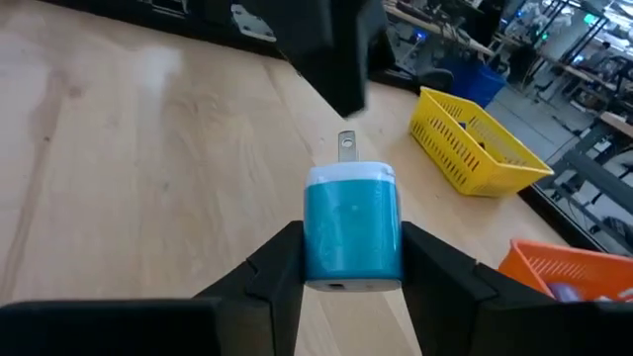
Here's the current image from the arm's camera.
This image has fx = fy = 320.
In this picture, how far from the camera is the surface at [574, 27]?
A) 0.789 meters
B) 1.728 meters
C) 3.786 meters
C) 3.786 meters
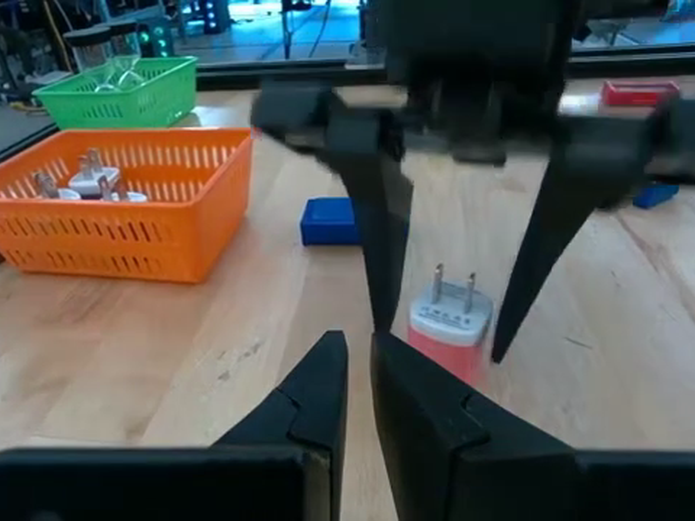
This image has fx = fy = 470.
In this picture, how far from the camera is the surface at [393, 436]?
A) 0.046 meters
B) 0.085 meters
B) 0.085 meters
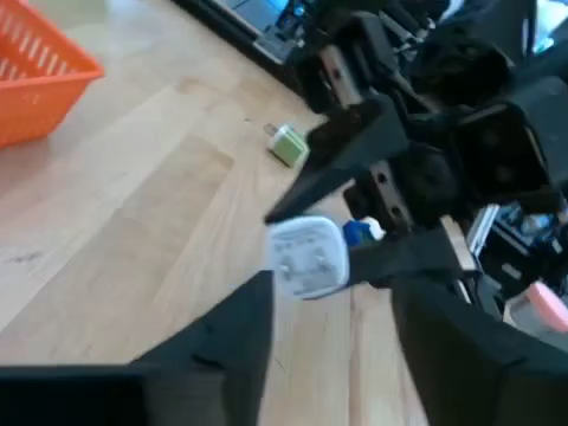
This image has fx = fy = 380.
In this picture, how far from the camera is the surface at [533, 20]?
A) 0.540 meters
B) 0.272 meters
B) 0.272 meters
